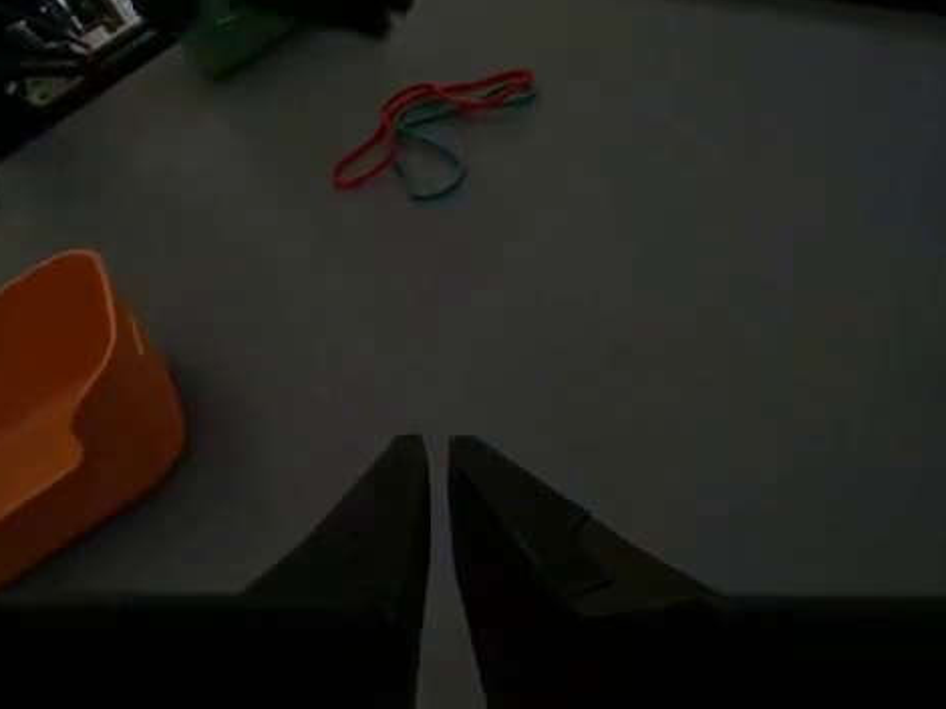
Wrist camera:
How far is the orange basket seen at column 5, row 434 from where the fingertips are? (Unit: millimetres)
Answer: around 270 mm
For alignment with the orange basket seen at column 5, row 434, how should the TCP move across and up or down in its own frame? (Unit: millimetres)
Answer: left 187 mm; down 87 mm
